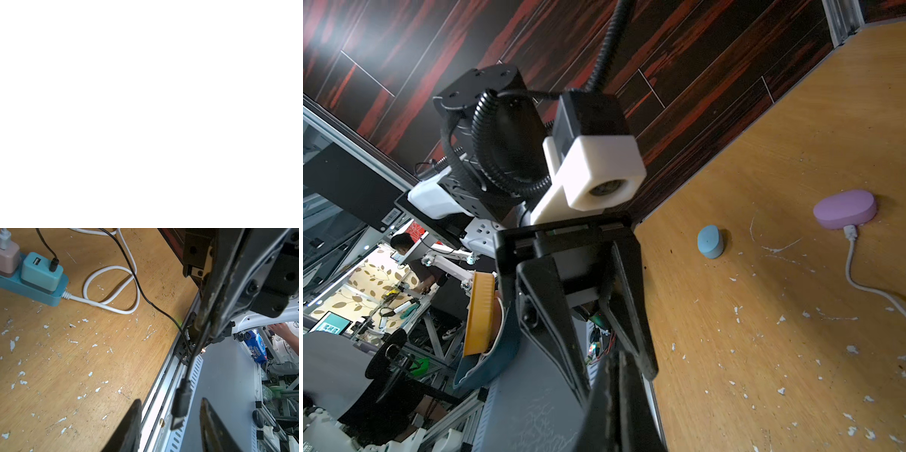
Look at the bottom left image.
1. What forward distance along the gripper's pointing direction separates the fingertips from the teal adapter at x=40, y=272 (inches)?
Approx. 5.6in
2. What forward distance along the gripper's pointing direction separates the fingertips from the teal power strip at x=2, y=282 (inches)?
Approx. 5.9in
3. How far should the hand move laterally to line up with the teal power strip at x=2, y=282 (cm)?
Left 23.6cm
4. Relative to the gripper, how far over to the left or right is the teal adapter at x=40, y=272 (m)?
Left 0.169m
